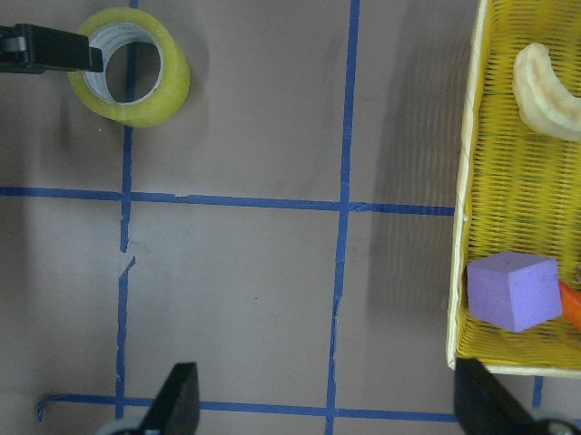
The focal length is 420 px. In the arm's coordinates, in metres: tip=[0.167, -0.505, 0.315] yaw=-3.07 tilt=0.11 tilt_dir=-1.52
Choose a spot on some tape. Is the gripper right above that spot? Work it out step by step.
Tape: at (113, 27)
Spot straight below the gripper: (305, 271)
Offset right in the image ≈ -0.186 m
Offset up in the image ≈ 0.253 m
Image right, in the arm's axes = (cos(yaw), sin(yaw)) = (cos(-3.07), sin(-3.07)) = (-0.997, -0.072)
Image up, in the arm's axes = (-sin(yaw), cos(yaw)) = (0.072, -0.997)
Move = offset right × image right + offset up × image up = -0.186 × (-0.997, -0.072) + 0.253 × (0.072, -0.997) = (0.204, -0.239) m
Goal = tip + move = (0.167, -0.505) + (0.204, -0.239) = (0.371, -0.744) m
Distance to move = √(0.204² + (-0.239)²) = 0.314 m
Lined up (within 0.02 m)? 0.314 ≥ 0.02, so no
